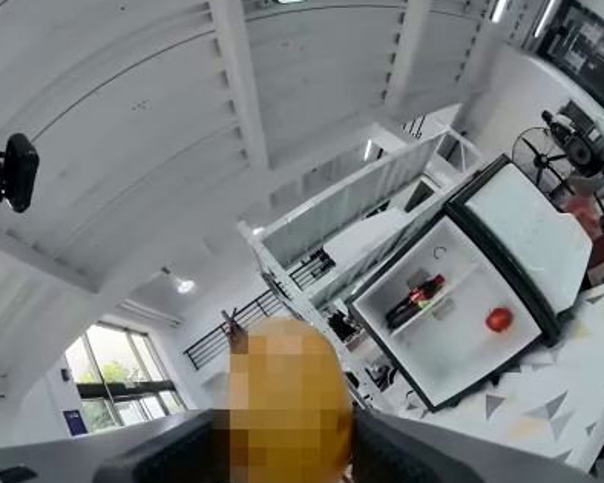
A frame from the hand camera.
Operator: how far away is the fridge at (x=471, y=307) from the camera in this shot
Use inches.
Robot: approx. 27.1 in
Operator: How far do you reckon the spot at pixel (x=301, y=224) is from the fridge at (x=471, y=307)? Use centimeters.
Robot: approx. 101.9 cm
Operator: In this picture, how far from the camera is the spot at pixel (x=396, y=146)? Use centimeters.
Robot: approx. 242.8 cm
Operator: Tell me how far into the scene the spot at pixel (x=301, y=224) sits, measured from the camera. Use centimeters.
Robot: approx. 145.6 cm
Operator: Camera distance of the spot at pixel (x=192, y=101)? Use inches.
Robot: approx. 56.6 in
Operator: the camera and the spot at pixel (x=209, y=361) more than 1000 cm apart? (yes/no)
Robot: no
